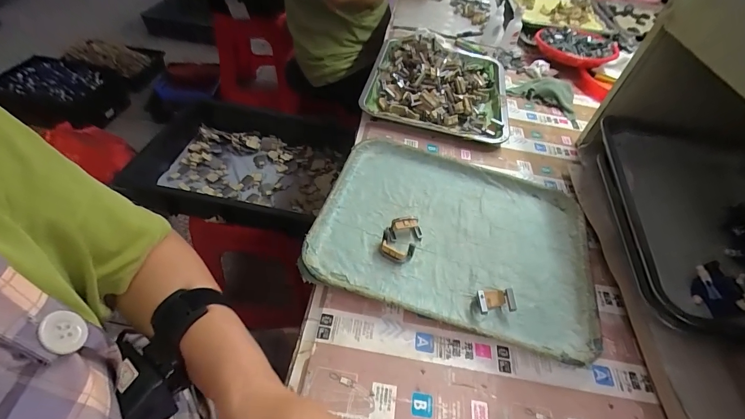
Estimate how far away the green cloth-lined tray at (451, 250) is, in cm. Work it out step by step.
Opposite edges: (306, 234), (600, 328)
True size ≈ 39.9 cm
Size in pixels = √((600 − 306)² + (328 − 234)²) = 309 px
Focal length ≈ 360 px
Distance = focal length × true size ÷ size in pixels = 360 × 39.9 ÷ 309 = 46.5 cm
